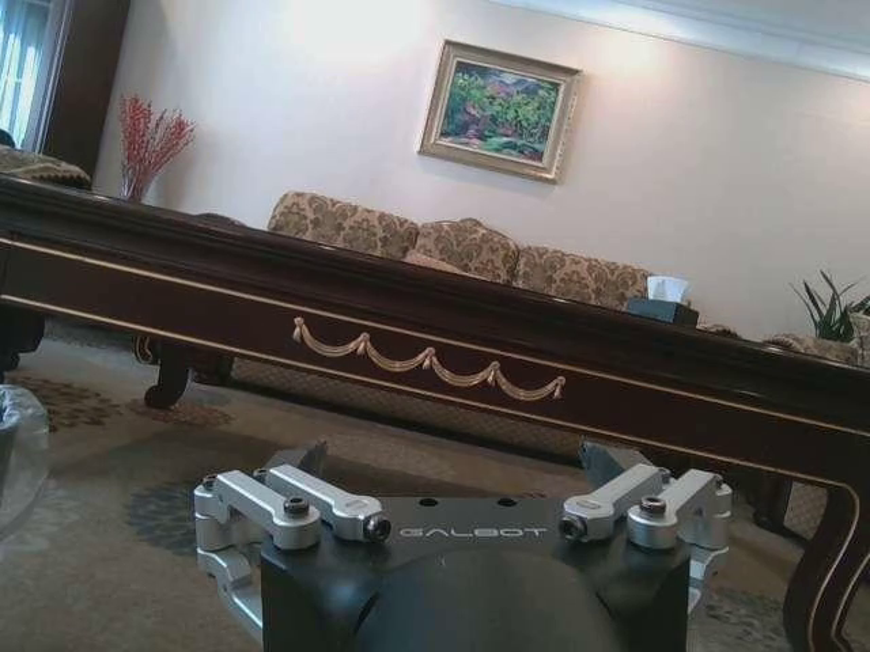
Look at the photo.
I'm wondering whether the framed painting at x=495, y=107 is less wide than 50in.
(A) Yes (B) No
A
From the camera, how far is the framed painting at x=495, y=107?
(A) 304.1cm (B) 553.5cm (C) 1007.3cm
A
